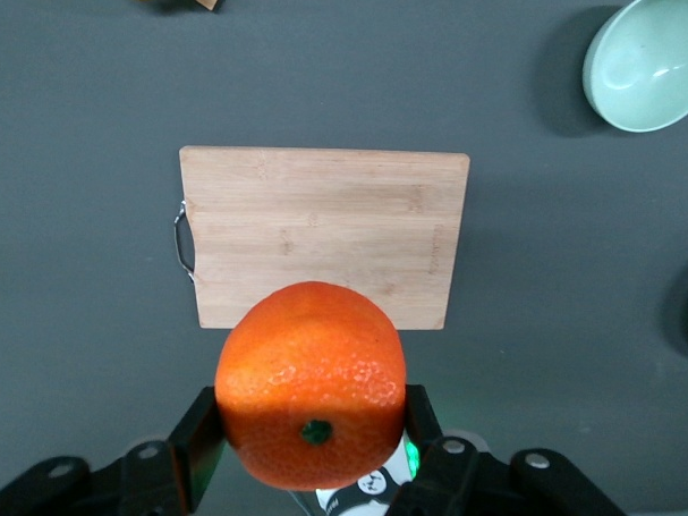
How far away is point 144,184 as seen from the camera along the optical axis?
0.513 m

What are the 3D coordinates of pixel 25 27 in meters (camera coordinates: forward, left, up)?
(0.441, 0.323, 0.233)

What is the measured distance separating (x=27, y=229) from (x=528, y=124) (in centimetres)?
61.1

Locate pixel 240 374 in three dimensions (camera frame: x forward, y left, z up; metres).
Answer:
(0.133, 0.031, -0.035)

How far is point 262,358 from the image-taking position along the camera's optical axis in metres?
0.132

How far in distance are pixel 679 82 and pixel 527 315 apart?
32.3 centimetres

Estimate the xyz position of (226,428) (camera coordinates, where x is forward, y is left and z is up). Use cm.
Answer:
(14.1, 3.8, -5.5)

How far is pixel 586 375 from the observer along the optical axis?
66.6cm

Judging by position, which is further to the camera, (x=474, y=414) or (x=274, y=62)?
(x=474, y=414)

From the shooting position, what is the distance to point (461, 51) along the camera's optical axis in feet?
1.548

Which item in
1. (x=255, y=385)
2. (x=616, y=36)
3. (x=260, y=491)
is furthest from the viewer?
(x=260, y=491)

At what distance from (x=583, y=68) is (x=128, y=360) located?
26.84 inches

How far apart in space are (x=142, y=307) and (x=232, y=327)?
0.401 feet

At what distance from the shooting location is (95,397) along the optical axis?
637 millimetres

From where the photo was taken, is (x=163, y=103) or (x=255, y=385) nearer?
(x=255, y=385)

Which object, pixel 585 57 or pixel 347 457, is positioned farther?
pixel 585 57

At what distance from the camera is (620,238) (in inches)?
22.58

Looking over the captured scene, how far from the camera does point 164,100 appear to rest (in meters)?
0.476

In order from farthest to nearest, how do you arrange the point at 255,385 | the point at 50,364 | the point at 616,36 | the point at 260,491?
the point at 260,491 > the point at 50,364 > the point at 616,36 > the point at 255,385

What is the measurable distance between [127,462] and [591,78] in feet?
1.696

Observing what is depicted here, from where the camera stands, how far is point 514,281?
1.941 feet

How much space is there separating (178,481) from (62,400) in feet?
2.210

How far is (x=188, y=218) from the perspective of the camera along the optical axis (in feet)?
1.712
